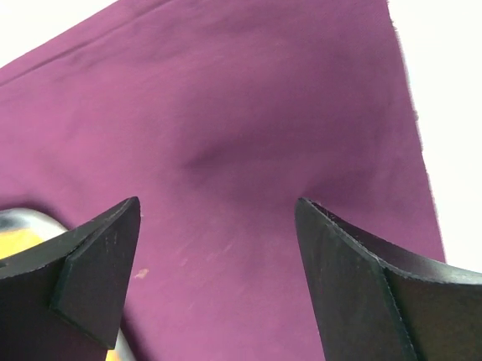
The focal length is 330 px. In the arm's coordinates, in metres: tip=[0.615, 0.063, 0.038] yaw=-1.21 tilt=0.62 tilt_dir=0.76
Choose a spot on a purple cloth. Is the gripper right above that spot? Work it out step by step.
Purple cloth: pixel (238, 88)
Going straight down, the gripper lands at: (224, 192)
Error right in the picture ≈ 0.006 m
Error up in the picture ≈ 0.051 m
Picture right, in the arm's axes = (cos(yaw), sin(yaw)) = (cos(-1.21), sin(-1.21)) = (0.353, -0.936)
Picture up, in the arm's axes = (-sin(yaw), cos(yaw)) = (0.936, 0.353)
Move = error right * picture right + error up * picture up = 0.006 * (0.353, -0.936) + 0.051 * (0.936, 0.353) = (0.050, 0.012) m
New position = tip + move = (0.615, 0.063) + (0.050, 0.012) = (0.665, 0.075) m
Length of the move = sqrt(0.050^2 + 0.012^2) = 0.051 m
Lined up (within 0.02 m)? 0.051 >= 0.02, so no
